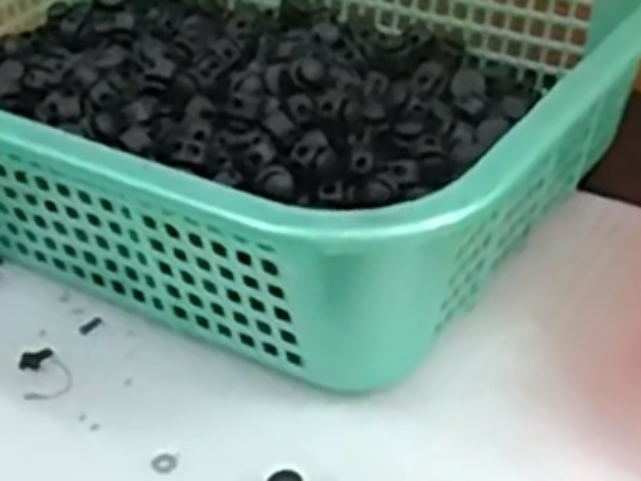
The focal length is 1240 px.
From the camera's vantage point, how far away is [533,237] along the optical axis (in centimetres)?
53.8

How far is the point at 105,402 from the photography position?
47.8 centimetres

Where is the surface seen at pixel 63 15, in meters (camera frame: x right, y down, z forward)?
(-0.142, -0.124, 0.683)

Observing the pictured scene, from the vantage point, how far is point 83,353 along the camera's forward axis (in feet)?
1.638

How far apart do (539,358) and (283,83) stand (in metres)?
0.187

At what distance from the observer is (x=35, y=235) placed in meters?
0.512

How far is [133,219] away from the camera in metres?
0.455

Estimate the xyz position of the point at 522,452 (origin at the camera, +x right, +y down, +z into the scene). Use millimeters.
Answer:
(73, 76, 448)

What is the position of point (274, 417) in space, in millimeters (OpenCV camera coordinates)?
(-17, 67, 467)

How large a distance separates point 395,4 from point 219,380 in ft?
0.892

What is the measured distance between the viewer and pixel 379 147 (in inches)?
21.76

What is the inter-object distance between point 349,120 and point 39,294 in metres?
0.157

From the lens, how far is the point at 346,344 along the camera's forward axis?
448 millimetres

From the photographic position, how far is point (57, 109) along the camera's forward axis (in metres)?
0.583

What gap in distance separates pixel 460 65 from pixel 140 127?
170 mm

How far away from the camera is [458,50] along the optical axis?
64.1cm

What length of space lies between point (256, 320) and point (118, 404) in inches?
2.62
